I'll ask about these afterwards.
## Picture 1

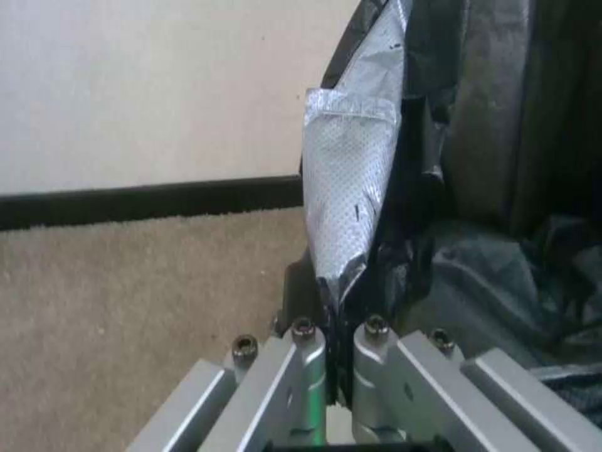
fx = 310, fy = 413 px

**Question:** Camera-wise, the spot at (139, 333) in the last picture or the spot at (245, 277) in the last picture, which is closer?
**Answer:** the spot at (139, 333) in the last picture

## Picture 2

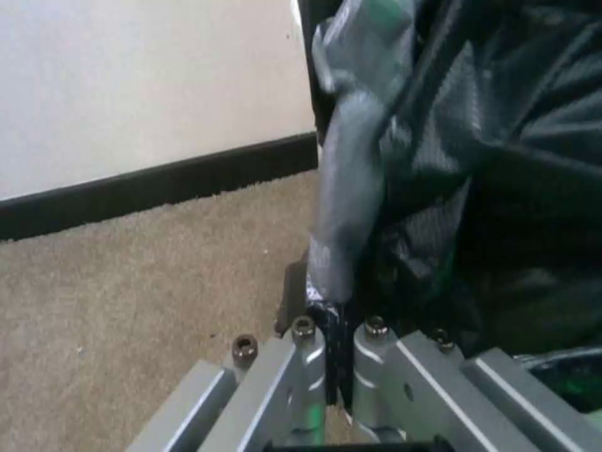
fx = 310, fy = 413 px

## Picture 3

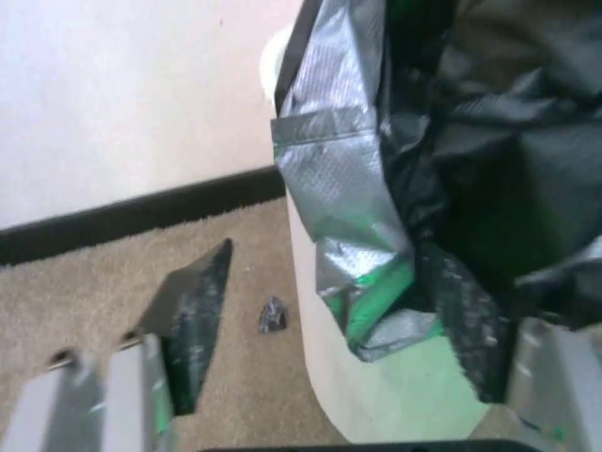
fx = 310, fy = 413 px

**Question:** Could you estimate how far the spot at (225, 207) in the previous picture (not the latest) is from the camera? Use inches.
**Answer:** 18.9 inches

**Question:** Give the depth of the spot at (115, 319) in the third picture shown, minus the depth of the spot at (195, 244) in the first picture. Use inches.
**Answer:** -4.0 inches

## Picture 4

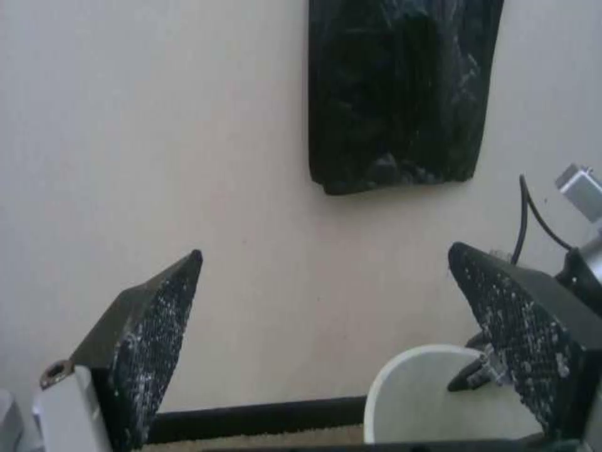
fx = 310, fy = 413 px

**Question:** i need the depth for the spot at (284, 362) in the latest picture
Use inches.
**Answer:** 24.5 inches

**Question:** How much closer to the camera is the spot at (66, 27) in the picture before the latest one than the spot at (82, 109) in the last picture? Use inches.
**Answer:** 2.8 inches

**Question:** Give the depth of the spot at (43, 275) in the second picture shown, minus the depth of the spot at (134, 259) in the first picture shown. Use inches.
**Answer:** -3.3 inches

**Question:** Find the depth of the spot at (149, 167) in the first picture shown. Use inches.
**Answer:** 20.4 inches

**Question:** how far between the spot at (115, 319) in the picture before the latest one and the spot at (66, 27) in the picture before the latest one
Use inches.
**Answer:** 11.3 inches

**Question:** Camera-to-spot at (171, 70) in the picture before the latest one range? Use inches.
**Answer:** 16.9 inches

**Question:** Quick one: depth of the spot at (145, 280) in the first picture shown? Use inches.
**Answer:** 18.9 inches

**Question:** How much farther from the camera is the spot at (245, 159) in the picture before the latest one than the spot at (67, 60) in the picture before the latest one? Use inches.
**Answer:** 5.7 inches

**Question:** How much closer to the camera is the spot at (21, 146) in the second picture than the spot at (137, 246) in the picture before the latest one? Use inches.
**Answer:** 4.1 inches

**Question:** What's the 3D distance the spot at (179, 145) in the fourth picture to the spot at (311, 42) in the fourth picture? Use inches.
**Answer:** 9.1 inches

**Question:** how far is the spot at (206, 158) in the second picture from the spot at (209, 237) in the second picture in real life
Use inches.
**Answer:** 3.7 inches

